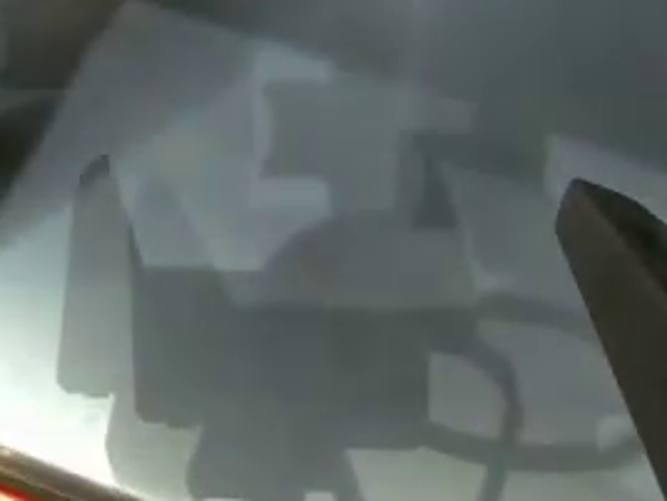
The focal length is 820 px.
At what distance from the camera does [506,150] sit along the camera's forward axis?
222 mm

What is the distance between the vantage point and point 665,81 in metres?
0.23

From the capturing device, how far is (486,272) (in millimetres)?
215

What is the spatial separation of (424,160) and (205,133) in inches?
2.29

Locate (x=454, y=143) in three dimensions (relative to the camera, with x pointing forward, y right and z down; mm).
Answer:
(221, 31, -28)

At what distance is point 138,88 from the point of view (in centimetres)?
21.4

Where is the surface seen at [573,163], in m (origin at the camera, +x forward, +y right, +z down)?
(0.224, 0.061, -0.023)

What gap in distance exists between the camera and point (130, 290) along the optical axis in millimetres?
203

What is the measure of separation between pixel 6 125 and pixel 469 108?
12.4 cm

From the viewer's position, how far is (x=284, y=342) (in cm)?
20.6

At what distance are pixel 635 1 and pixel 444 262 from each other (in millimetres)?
92

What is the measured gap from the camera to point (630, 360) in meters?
0.11

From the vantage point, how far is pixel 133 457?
0.20 metres

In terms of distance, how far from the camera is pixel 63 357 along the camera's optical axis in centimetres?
19.8

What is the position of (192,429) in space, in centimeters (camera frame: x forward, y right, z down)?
(19.8, -3.5, 4.4)

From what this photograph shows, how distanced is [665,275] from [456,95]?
127 millimetres

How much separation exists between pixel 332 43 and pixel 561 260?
0.270 feet

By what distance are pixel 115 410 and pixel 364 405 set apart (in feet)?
0.20
